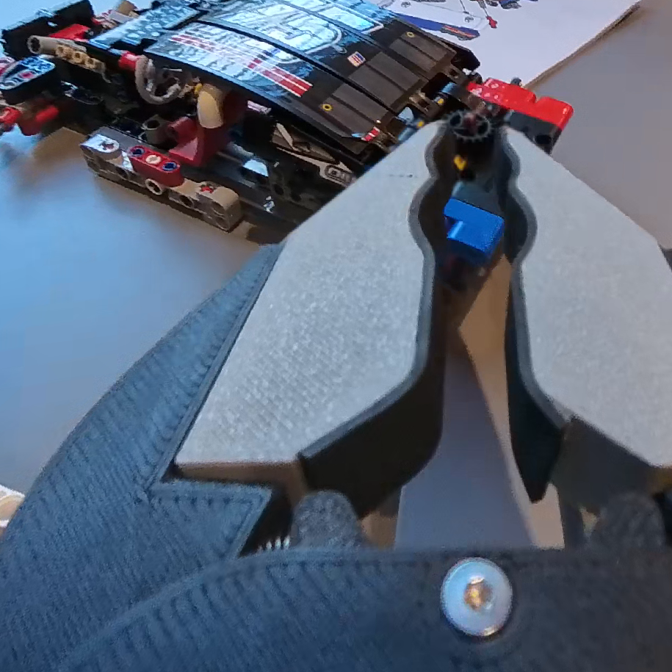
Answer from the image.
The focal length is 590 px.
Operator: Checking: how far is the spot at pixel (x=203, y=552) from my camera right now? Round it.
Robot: approximately 7 cm
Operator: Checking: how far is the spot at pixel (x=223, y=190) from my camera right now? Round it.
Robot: approximately 23 cm
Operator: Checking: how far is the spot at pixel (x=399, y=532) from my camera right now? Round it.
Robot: approximately 18 cm
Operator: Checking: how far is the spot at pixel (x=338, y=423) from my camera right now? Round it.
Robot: approximately 7 cm
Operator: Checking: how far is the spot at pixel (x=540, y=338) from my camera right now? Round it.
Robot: approximately 8 cm
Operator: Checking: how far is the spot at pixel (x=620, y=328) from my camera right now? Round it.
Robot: approximately 8 cm
